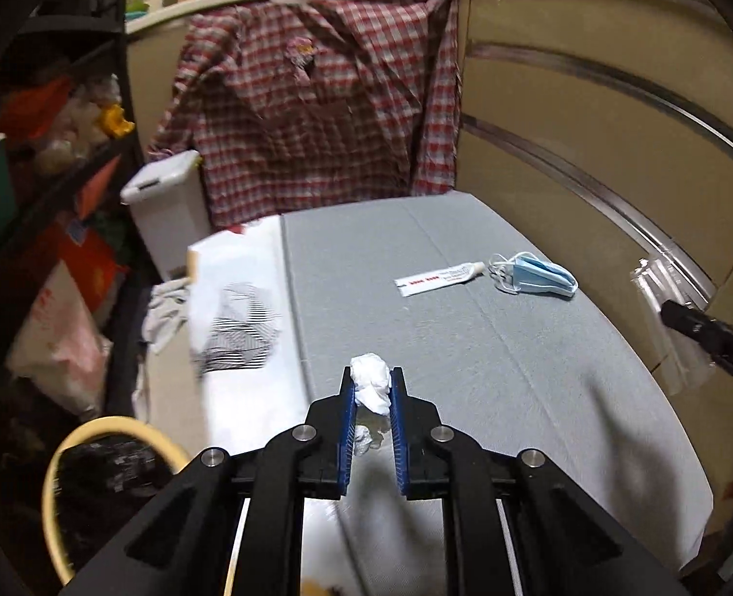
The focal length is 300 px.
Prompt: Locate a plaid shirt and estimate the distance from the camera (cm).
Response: 315,106, 69.7 cm

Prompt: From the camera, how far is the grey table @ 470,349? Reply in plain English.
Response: The range from the camera to the grey table @ 470,349 is 28.3 cm.

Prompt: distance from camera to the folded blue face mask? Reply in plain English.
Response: Looking through the camera, the folded blue face mask is about 32.9 cm away.

